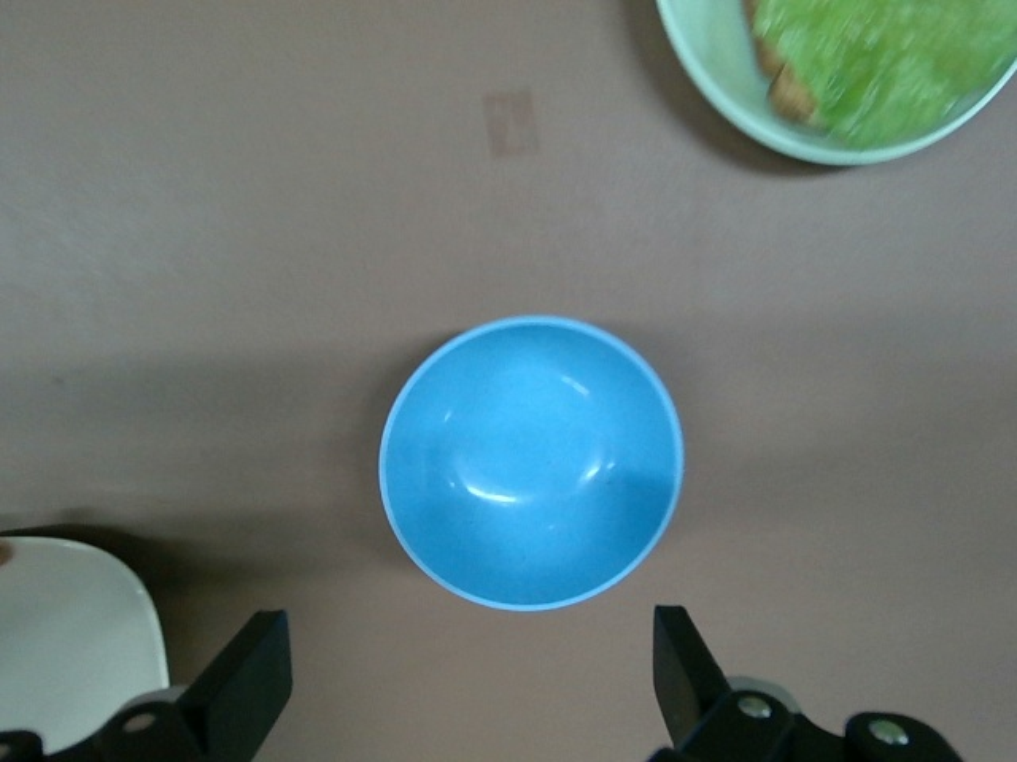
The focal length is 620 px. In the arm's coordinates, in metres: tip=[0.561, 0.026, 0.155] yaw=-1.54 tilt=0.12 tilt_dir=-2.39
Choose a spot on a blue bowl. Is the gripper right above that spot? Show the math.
Blue bowl: pixel (531, 461)
Where the gripper would land: (468, 458)
Error right in the image ≈ 0.033 m
Error up in the image ≈ -0.004 m
Image right, in the arm's axes = (cos(yaw), sin(yaw)) = (cos(-1.54), sin(-1.54)) = (0.031, -1.000)
Image up, in the arm's axes = (-sin(yaw), cos(yaw)) = (1.000, 0.031)
Move = error right * image right + error up * image up = 0.033 * (0.031, -1.000) + (-0.004) * (1.000, 0.031) = (-0.003, -0.033) m
Goal = tip + move = (0.561, 0.026) + (-0.003, -0.033) = (0.558, -0.007) m
Distance to move = sqrt((-0.003)^2 + (-0.033)^2) = 0.033 m
Lined up (within 0.02 m)? 0.033 >= 0.02, so no
